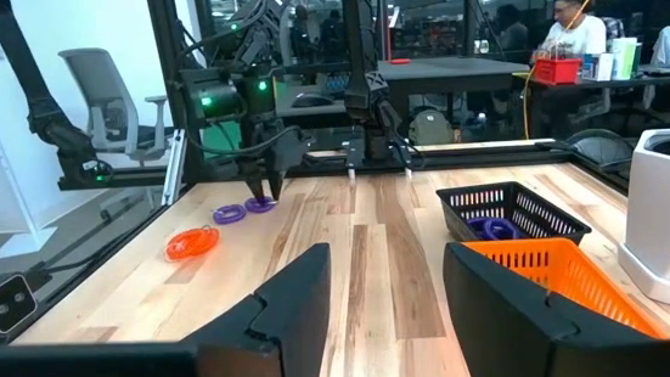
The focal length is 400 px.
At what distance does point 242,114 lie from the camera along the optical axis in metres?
0.555

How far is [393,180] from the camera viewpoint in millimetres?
722

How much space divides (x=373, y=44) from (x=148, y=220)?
475mm

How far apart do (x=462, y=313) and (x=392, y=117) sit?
0.663 meters

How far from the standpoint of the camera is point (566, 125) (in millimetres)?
2472

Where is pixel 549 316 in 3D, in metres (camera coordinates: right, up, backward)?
(0.035, -0.021, -0.063)

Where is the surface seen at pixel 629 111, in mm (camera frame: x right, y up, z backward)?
(1927, 506, -2478)

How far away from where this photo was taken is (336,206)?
63.3cm

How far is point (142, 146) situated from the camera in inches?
121.08

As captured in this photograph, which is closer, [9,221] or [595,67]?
[595,67]

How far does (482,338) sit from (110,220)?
3262 millimetres

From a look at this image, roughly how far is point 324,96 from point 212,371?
1255mm

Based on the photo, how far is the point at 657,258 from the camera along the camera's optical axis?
13.34 inches

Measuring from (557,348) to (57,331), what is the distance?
470mm

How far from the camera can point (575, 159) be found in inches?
28.47

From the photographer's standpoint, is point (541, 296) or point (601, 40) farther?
point (601, 40)

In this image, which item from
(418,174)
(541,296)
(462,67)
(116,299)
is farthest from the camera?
(462,67)

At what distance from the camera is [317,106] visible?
3.845 ft

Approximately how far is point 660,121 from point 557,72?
91.8 cm

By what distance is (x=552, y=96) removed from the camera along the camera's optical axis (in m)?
2.412

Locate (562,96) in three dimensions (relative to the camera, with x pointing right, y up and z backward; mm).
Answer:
(1430, 578, -2407)

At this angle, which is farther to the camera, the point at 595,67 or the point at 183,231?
the point at 595,67

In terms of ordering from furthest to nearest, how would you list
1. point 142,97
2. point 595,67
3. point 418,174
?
point 142,97
point 595,67
point 418,174
